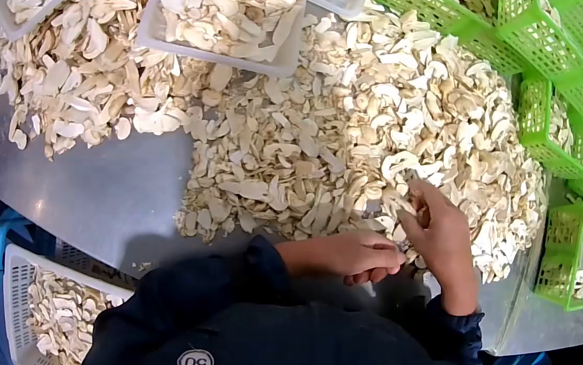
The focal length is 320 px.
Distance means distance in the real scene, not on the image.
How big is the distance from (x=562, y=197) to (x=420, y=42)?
0.48 meters

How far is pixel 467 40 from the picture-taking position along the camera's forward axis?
46.8cm

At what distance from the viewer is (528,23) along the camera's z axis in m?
0.31

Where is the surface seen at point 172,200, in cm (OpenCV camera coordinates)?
(-15.7, 2.6, 40.4)

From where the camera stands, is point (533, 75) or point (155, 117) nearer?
point (155, 117)

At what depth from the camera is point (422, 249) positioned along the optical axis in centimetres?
37.9

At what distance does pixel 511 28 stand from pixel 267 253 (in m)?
0.46

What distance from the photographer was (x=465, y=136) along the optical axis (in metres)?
0.43

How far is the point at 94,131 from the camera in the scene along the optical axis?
37.8 centimetres

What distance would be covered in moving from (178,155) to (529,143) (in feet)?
1.89

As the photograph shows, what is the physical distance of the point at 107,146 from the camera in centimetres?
39.3

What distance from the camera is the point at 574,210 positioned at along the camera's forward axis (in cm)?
43.6

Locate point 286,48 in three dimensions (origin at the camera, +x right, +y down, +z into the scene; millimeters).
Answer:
(-8, -175, 398)

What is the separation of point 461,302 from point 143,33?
50.6cm

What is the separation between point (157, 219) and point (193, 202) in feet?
0.19

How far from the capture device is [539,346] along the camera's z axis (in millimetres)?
507

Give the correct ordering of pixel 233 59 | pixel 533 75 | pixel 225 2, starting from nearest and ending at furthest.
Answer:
pixel 225 2, pixel 233 59, pixel 533 75

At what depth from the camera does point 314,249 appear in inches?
13.45

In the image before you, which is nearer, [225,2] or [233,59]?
[225,2]

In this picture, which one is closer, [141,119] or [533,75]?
[141,119]

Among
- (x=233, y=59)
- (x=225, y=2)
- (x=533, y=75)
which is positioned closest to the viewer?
(x=225, y=2)

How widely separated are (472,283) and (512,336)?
315 millimetres

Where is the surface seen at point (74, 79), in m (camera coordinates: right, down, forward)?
(-0.291, -0.126, 0.340)
